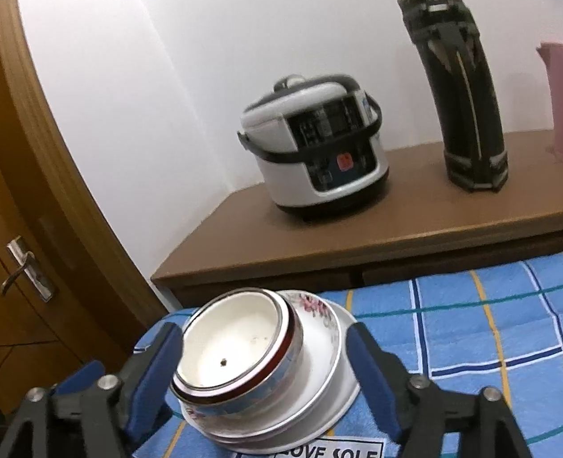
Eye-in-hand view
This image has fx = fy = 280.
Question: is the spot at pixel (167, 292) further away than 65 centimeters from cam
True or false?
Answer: false

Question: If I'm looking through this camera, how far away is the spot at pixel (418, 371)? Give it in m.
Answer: 0.200 meters

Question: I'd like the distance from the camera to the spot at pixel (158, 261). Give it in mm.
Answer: 513 millimeters

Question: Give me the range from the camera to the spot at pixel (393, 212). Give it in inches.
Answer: 14.5 inches

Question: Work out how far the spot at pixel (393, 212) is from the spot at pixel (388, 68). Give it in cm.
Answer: 40.5 centimeters

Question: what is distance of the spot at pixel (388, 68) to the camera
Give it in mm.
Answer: 533 millimeters

